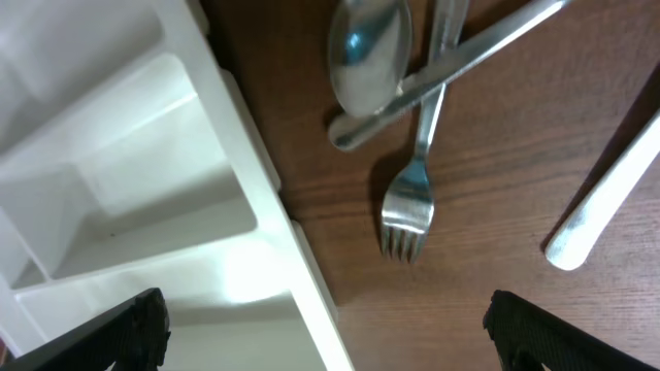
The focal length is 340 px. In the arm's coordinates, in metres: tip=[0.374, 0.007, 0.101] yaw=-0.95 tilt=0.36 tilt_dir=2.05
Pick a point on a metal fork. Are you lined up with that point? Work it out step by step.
Metal fork: pixel (406, 212)
Going straight down, the gripper lands at: (393, 183)
Error right in the image: about 0.009 m
Error up in the image: about -0.016 m
Image right, in the arm's axes = (cos(yaw), sin(yaw)) = (cos(-0.95), sin(-0.95)) = (0.582, -0.813)
Image up, in the arm's axes = (-sin(yaw), cos(yaw)) = (0.813, 0.582)
Move = error right * image right + error up * image up = 0.009 * (0.582, -0.813) + (-0.016) * (0.813, 0.582) = (-0.008, -0.017) m
New position = tip + move = (0.374, 0.007) + (-0.008, -0.017) = (0.366, -0.010) m
Distance to move = sqrt((-0.008)^2 + (-0.017)^2) = 0.019 m
Lined up (within 0.02 m)? 0.019 < 0.02, so yes
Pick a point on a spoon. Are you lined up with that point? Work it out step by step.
Spoon: pixel (369, 42)
Going straight down, the gripper lands at: (393, 183)
Error right in the image: about -0.013 m
Error up in the image: about 0.072 m
Image right, in the arm's axes = (cos(yaw), sin(yaw)) = (cos(-0.95), sin(-0.95)) = (0.582, -0.813)
Image up, in the arm's axes = (-sin(yaw), cos(yaw)) = (0.813, 0.582)
Move = error right * image right + error up * image up = -0.013 * (0.582, -0.813) + 0.072 * (0.813, 0.582) = (0.051, 0.052) m
New position = tip + move = (0.374, 0.007) + (0.051, 0.052) = (0.425, 0.059) m
Distance to move = sqrt(0.051^2 + 0.052^2) = 0.073 m
Lined up (within 0.02 m)? 0.073 >= 0.02, so no
